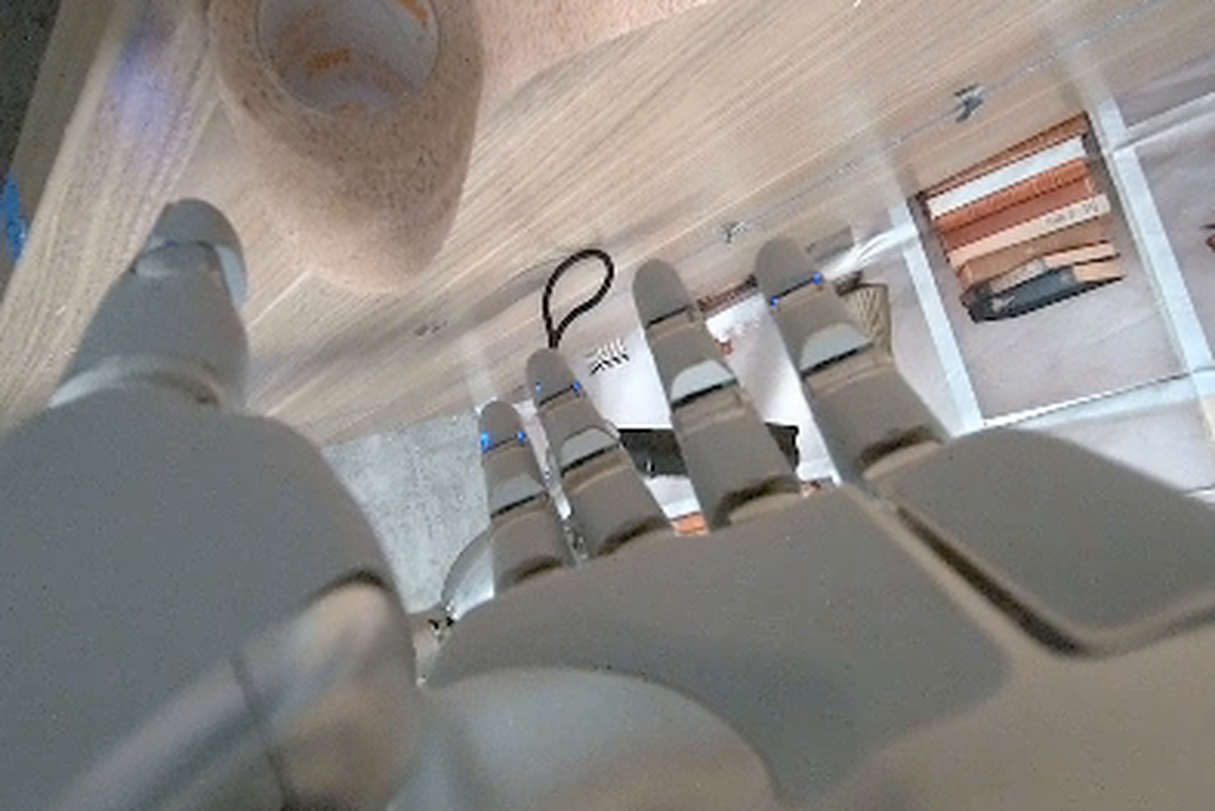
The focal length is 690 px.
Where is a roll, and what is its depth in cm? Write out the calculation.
Pixel: (340, 13)
Endpoints: (236, 134), (478, 53)
Apparent size = √((478 − 236)² + (134 − 53)²) = 255 px
Actual size ≈ 4.7 cm
Distance from the camera = focal length × actual size / apparent size = 690 × 4.7 / 255 = 12.7 cm
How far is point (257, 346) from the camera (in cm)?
39.2
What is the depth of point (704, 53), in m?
0.245
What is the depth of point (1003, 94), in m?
0.446
